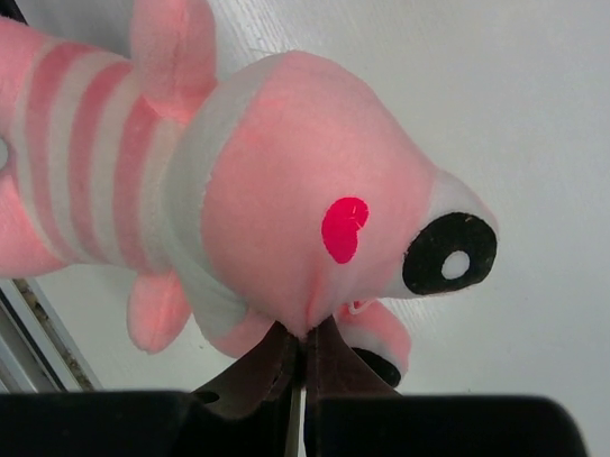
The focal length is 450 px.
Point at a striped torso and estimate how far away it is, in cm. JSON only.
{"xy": [92, 147], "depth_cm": 14.3}
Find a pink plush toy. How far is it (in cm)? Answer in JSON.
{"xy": [265, 195], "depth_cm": 11.5}
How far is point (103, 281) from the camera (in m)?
0.308
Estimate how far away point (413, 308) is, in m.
0.323
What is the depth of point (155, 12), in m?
0.126
